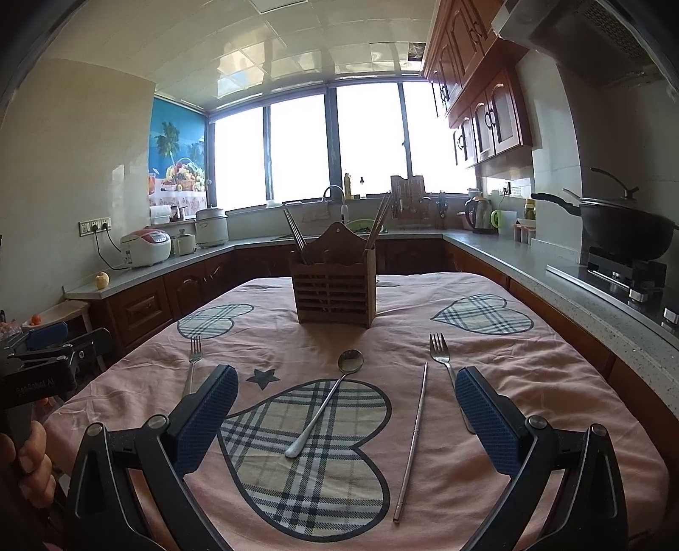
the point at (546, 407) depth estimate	8 in
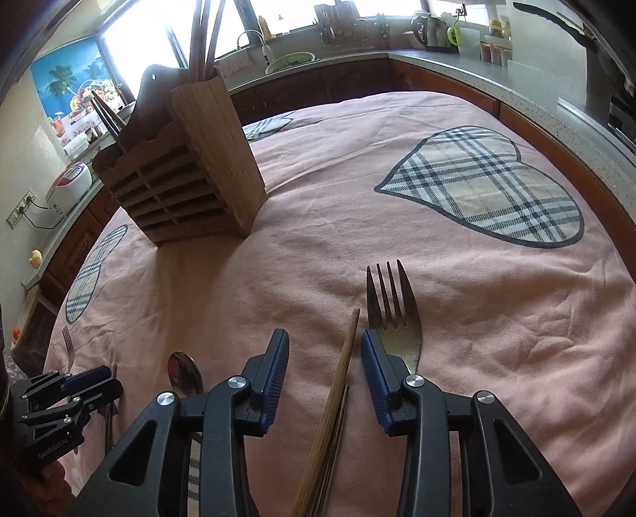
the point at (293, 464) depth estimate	4 in
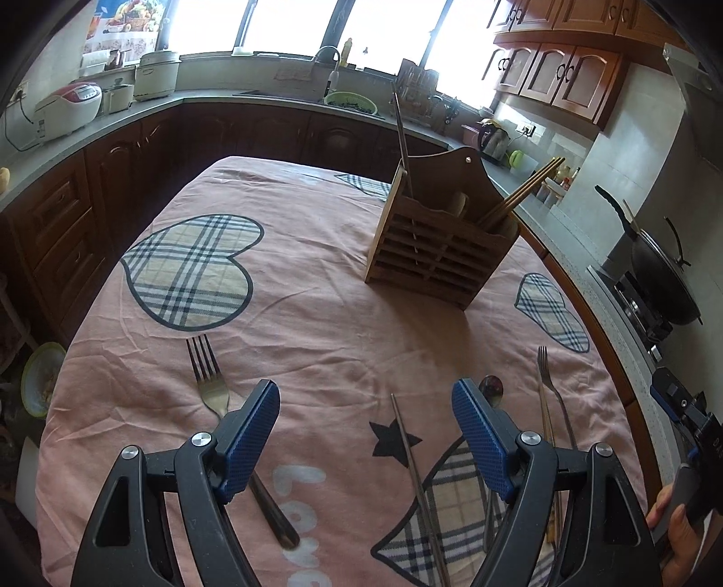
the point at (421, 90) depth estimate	50 in
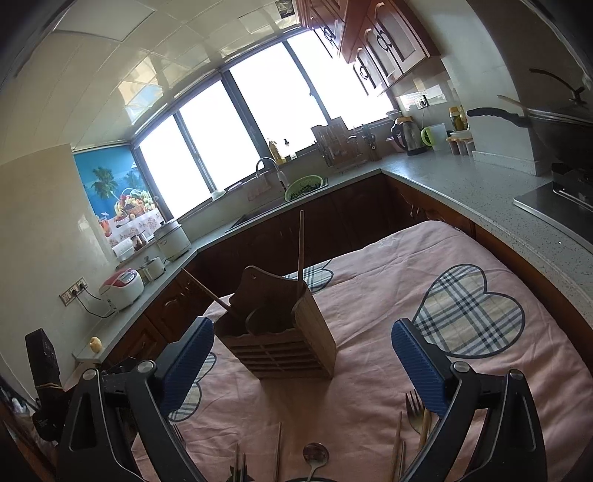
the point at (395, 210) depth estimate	51 in
